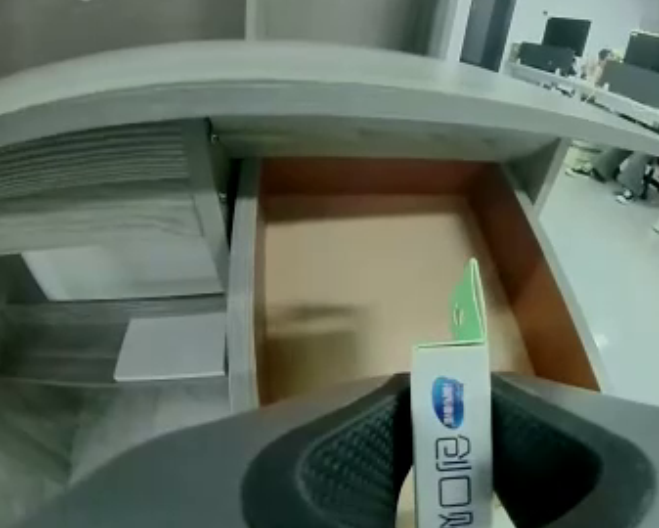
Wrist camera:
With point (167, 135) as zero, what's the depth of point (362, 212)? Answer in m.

0.105 m.

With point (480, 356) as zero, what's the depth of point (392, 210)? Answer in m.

0.151 m.

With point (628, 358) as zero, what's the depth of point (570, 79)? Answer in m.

0.939 m.

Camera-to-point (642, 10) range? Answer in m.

1.495 m.

